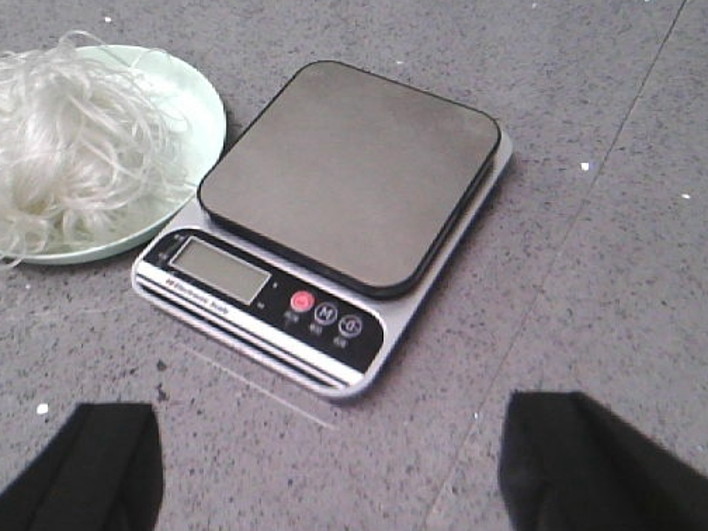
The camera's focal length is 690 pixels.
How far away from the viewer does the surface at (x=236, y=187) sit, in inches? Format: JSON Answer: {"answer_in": 15.3}
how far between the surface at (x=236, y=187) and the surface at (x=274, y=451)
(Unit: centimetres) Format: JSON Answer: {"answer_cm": 14.7}
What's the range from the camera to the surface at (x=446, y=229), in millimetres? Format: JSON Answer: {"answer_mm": 377}
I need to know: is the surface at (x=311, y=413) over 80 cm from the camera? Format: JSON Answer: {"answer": false}
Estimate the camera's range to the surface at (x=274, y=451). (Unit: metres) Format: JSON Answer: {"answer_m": 0.338}
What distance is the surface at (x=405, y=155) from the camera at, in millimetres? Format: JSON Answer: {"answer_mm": 402}
